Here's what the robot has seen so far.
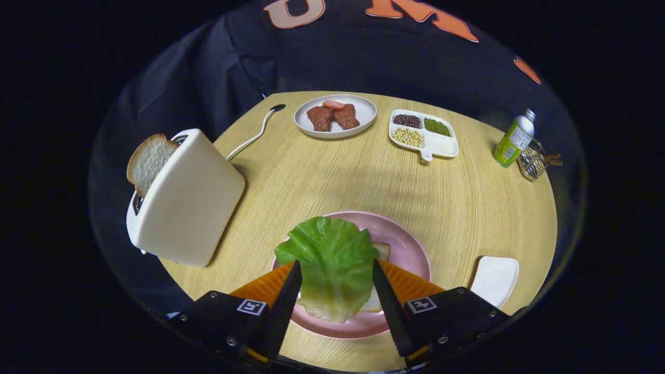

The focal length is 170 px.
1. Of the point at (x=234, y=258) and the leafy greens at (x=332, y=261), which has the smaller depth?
The leafy greens at (x=332, y=261).
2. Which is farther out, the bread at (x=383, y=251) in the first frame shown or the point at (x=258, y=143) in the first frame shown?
The point at (x=258, y=143) in the first frame shown.
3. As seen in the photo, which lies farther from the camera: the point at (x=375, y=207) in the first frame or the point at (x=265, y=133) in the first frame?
The point at (x=265, y=133) in the first frame.
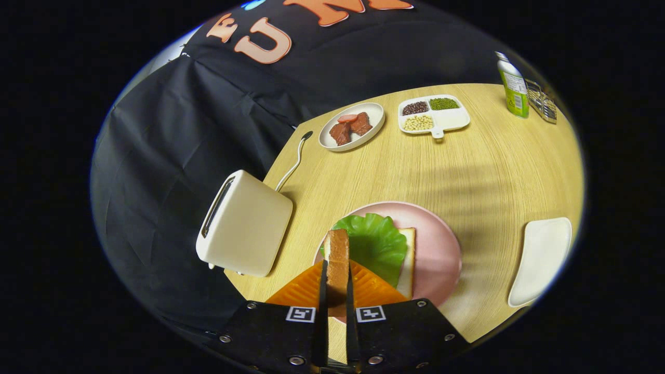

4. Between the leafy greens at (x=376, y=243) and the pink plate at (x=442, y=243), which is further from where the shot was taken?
The leafy greens.
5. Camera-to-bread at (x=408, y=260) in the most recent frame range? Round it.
18 cm.
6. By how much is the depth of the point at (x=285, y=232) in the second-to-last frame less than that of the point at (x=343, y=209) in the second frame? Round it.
6 cm.
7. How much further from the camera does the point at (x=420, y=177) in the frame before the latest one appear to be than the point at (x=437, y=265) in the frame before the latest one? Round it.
9 cm.
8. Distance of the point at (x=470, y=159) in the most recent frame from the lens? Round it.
22 cm.
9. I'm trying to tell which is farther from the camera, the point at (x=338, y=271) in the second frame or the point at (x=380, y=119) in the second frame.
The point at (x=380, y=119) in the second frame.
